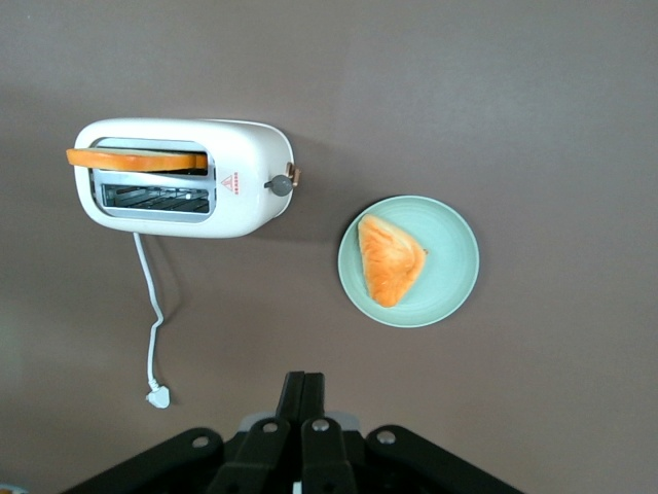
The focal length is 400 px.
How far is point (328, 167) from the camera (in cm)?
56.8
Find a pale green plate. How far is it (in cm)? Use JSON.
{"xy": [446, 280], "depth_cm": 58.6}
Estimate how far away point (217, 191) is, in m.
0.43
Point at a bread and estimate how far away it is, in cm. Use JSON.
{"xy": [392, 254], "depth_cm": 54.6}
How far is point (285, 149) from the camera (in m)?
0.53
